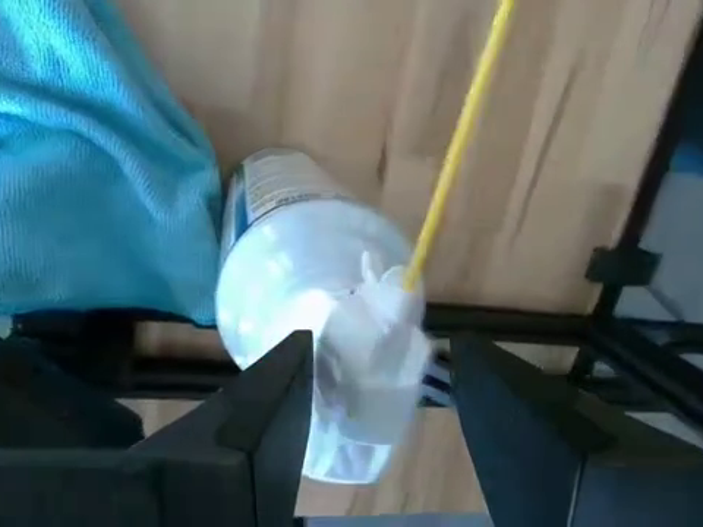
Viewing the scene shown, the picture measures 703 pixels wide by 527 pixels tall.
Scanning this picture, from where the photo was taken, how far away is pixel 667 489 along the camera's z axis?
4.5 cm

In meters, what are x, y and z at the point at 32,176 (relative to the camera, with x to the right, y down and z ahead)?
(-0.145, -0.040, 0.210)

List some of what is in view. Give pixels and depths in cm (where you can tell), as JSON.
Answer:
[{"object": "thin yellow stick", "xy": [459, 147]}, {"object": "small white spray bottle", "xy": [369, 359], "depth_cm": 10.3}]

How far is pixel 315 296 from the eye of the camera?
0.112 meters

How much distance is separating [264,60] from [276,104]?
0.024 metres

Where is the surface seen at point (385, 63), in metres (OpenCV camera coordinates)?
(0.020, -0.115, 0.275)

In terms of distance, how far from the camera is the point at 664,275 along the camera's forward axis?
1.234ft

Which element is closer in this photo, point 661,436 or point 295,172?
point 661,436

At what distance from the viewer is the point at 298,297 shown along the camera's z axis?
0.381 ft

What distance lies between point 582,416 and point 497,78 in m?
0.270

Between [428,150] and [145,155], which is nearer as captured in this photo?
[145,155]

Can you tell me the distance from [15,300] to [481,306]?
27.9cm

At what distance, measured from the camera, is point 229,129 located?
26.6 cm

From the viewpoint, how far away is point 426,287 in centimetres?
32.8

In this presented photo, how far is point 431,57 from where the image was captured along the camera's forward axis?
0.917ft

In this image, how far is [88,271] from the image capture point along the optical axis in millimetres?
219

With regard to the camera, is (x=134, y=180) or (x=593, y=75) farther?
(x=593, y=75)

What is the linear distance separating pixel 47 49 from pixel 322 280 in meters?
0.184
